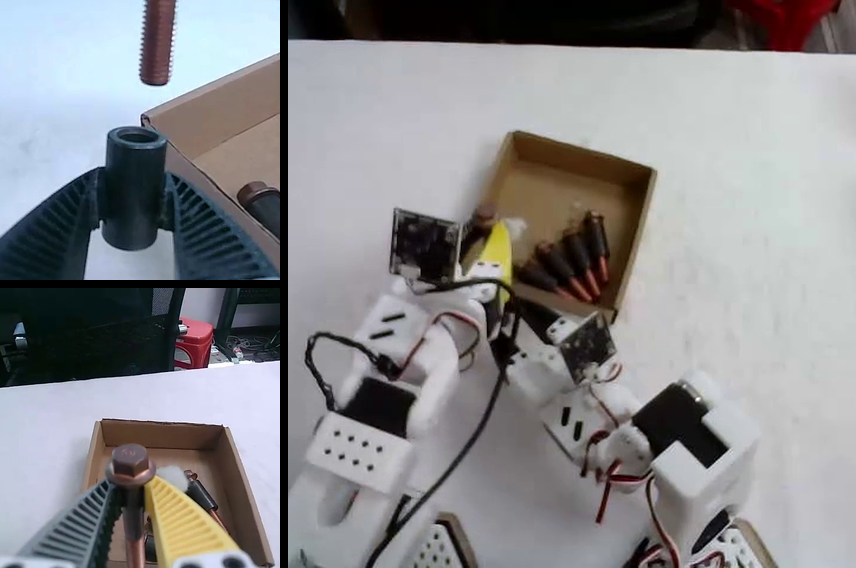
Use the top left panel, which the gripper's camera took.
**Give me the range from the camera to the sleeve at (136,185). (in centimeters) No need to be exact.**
Maybe 12 centimeters.

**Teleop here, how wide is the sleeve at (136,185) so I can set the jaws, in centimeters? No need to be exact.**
Roughly 2 centimeters.

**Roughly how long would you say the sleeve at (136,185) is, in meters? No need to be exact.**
Best guess, 0.04 meters.

